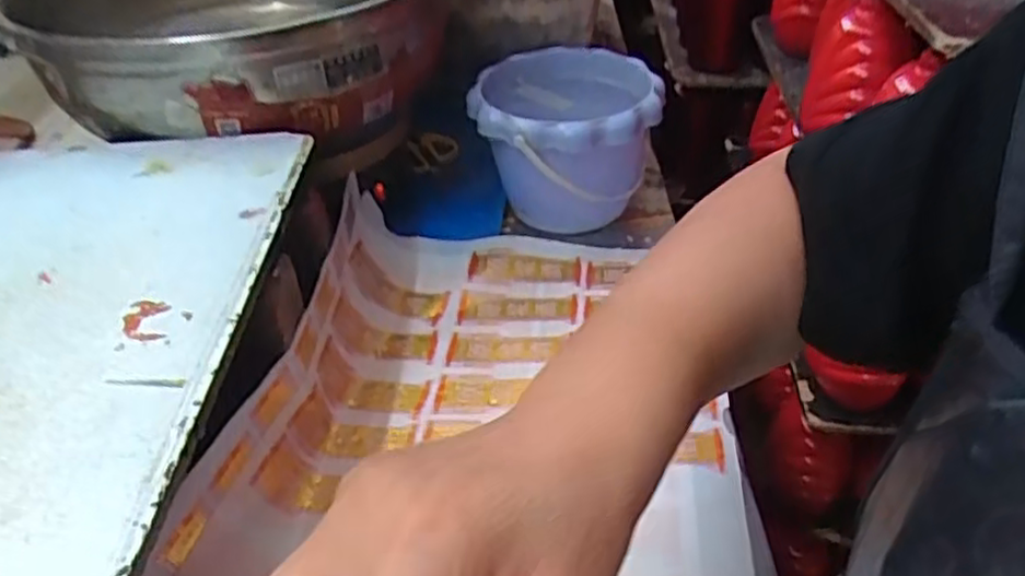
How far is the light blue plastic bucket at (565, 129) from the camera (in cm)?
68.9
